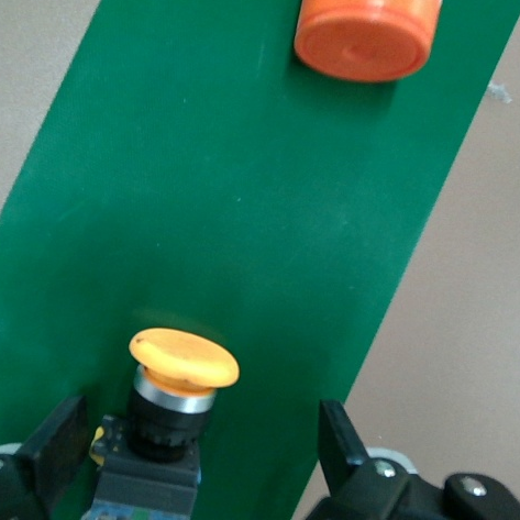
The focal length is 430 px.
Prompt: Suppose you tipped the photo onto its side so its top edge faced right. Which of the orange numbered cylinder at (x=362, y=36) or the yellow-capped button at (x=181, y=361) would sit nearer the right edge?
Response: the orange numbered cylinder

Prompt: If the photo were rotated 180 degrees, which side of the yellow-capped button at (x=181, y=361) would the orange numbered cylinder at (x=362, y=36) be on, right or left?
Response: left

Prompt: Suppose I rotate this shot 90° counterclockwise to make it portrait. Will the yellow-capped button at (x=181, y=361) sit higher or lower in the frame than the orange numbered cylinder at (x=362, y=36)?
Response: lower

